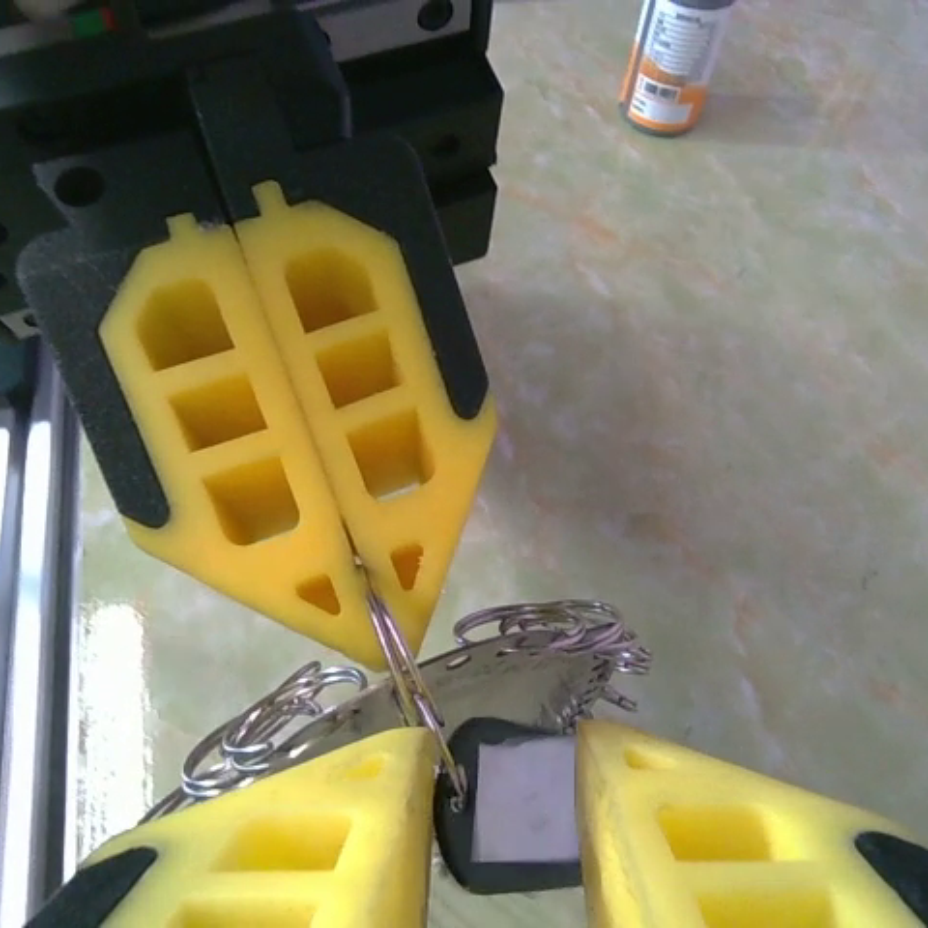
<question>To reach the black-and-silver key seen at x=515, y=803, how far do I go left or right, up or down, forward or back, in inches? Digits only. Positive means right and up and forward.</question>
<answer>[+0.0, +0.0, -0.2]</answer>
